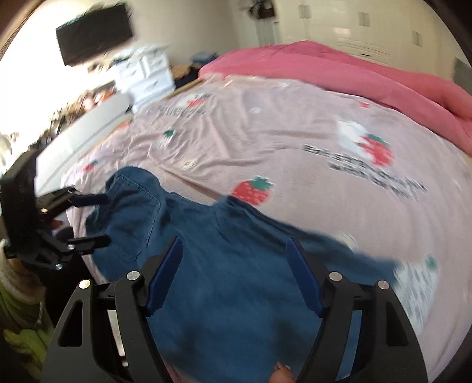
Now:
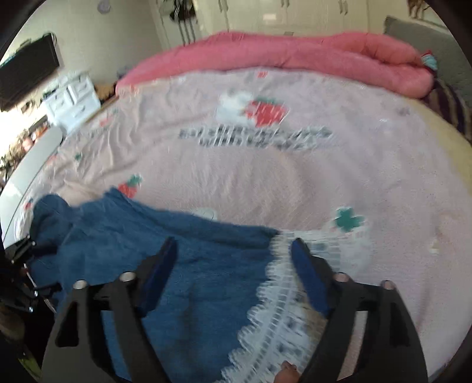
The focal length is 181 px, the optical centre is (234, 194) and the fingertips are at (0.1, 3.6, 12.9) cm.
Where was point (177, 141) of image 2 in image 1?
[304, 154]
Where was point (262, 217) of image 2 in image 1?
[389, 253]
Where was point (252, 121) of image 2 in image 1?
[369, 158]
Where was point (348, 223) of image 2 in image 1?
[430, 267]
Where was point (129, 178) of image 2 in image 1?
[255, 178]
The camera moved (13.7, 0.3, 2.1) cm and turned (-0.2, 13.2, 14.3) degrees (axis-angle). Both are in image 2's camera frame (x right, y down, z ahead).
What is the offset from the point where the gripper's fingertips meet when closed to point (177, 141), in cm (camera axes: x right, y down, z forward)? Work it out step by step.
Same point in image 1: (304, 154)
Lens distortion: too large to triangulate
Depth ≈ 30.5 cm
Right of the camera ≈ -10.3 cm
Down from the camera ≈ -9.6 cm
Offset = (right, down, depth) - fingertips = (-10.3, -9.6, 30.5) - (0.1, 3.6, 12.9) = (-10.4, -13.2, 17.6) cm
Would closing now pinch that exact spot? no
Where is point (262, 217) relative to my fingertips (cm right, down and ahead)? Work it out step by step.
Same point in image 1: (389, 253)
Lens distortion: too large to triangulate
Depth ≈ 17.6 cm
Right of the camera = (x - centre x) * depth / focal length = (262 - 234) * 17.6 / 181 = 2.7 cm
Down from the camera = (y - centre y) * depth / focal length = (217 - 194) * 17.6 / 181 = 2.2 cm
Offset = (right, down, depth) - fingertips = (2.7, 2.2, 17.6) - (0.1, 3.6, 12.9) = (2.6, -1.4, 4.7) cm
Would closing now pinch that exact spot? no
